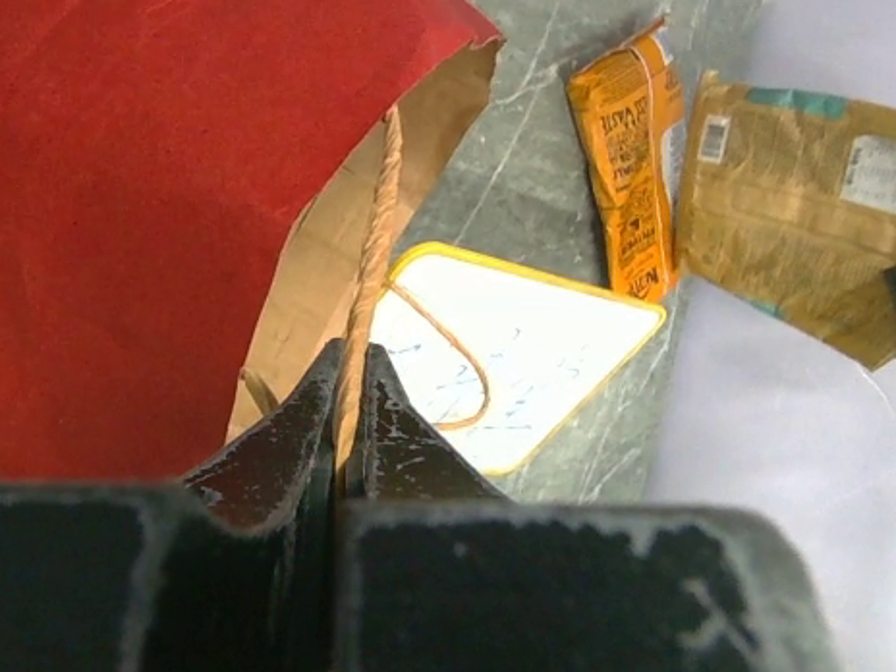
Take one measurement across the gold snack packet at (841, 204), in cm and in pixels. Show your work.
Actual size ≈ 20.2 cm
Edge pixels: (813, 335), (864, 103)
Size in pixels = √((864 − 813)² + (335 − 103)²) = 238 px
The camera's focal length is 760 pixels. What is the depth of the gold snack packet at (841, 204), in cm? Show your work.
Distance = focal length × actual size ÷ size in pixels = 760 × 20.2 ÷ 238 = 64.5 cm
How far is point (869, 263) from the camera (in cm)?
61.1
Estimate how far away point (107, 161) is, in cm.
15.2
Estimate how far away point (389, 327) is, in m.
0.451
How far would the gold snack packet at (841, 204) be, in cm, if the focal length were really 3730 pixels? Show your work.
Distance = focal length × actual size ÷ size in pixels = 3730 × 20.2 ÷ 238 = 316.6 cm
